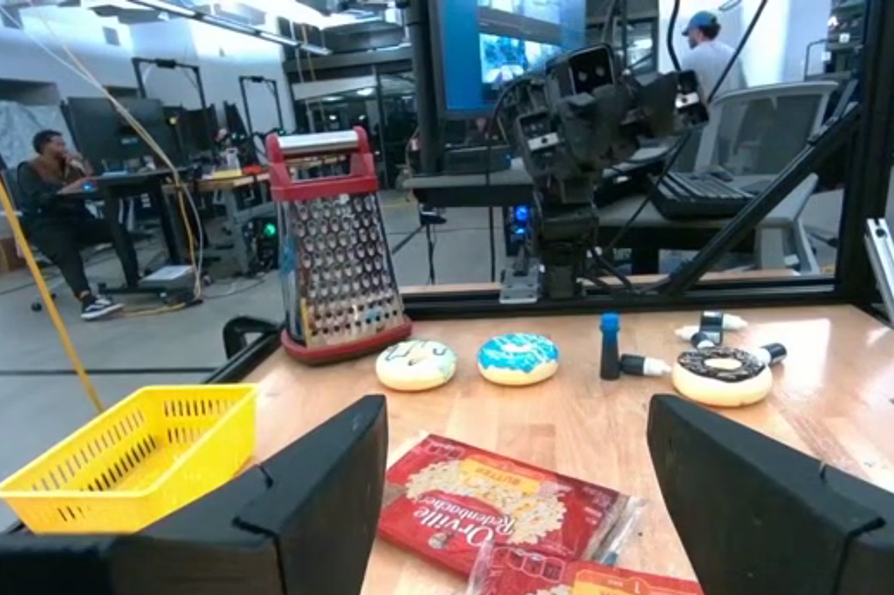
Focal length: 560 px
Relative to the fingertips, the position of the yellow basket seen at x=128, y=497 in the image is lower.
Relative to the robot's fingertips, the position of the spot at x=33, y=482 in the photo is lower.
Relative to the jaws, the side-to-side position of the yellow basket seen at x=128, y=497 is 21 centimeters to the left.
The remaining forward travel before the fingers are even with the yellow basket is 18 centimeters.
